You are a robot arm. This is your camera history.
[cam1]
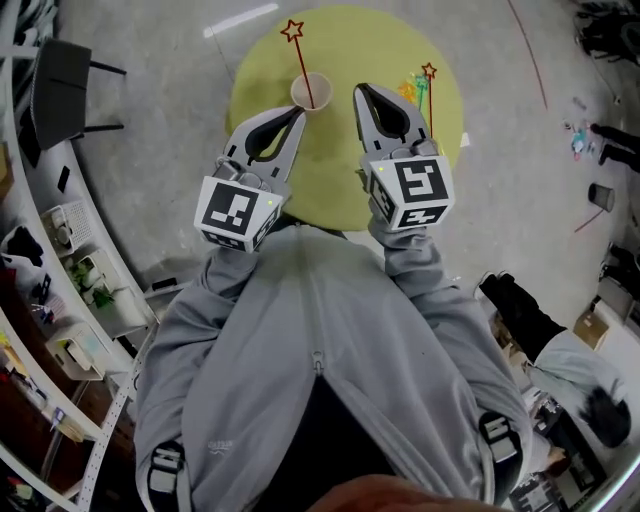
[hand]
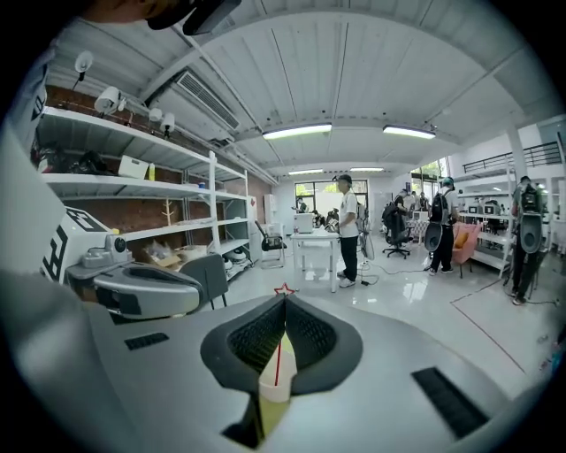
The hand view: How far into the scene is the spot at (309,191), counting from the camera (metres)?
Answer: 5.63
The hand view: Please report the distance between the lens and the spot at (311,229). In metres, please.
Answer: 1.87
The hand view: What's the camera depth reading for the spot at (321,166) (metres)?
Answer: 4.65
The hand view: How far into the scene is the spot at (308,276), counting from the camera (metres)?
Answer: 2.36
